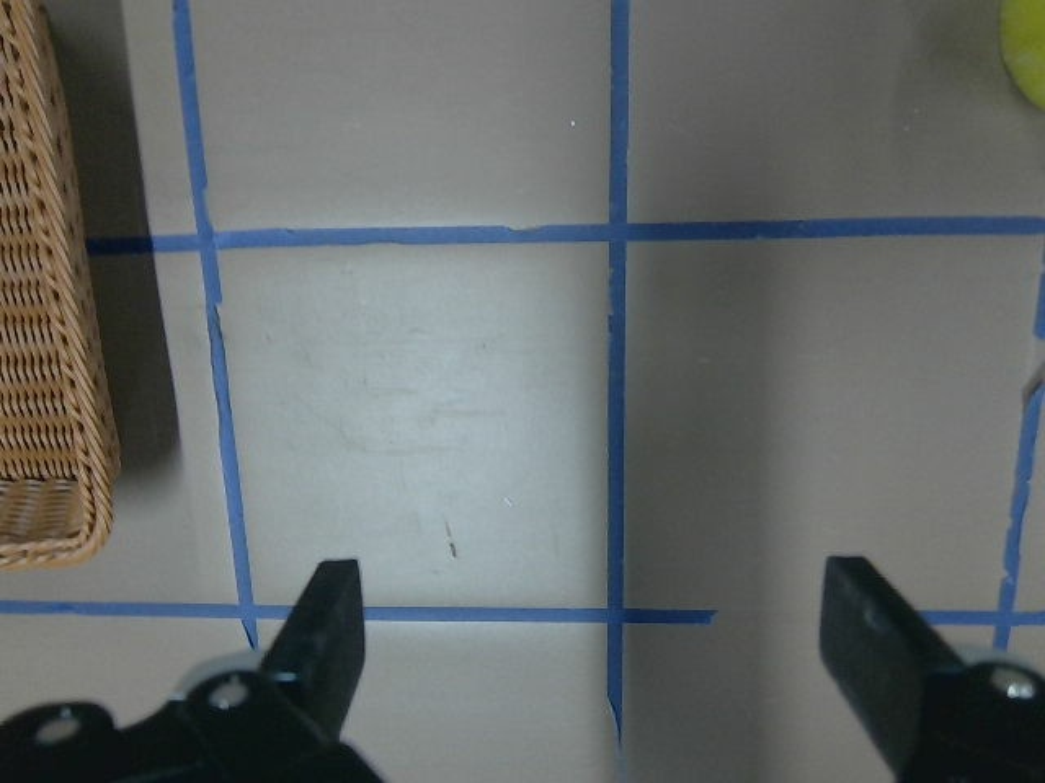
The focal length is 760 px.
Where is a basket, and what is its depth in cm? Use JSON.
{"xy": [59, 452], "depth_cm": 46.2}
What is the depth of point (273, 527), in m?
0.484
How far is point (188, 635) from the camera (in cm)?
50.5
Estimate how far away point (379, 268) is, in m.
0.443
